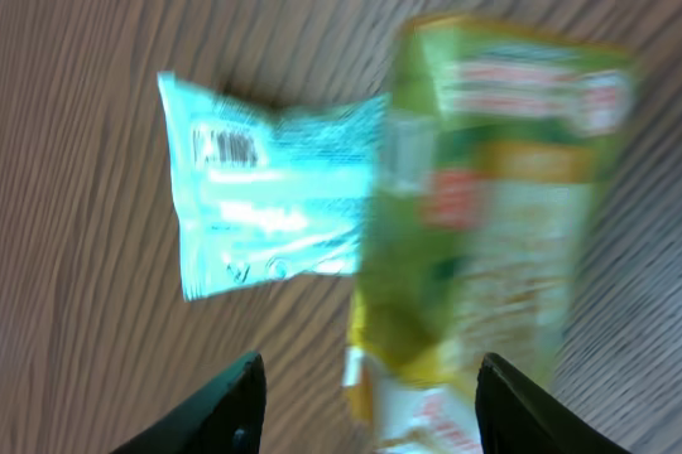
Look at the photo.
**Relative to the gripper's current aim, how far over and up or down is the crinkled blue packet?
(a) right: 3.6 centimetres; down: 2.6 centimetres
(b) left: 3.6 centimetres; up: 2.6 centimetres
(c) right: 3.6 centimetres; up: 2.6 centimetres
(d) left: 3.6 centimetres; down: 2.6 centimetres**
b

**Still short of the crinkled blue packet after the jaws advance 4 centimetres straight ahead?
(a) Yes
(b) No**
a

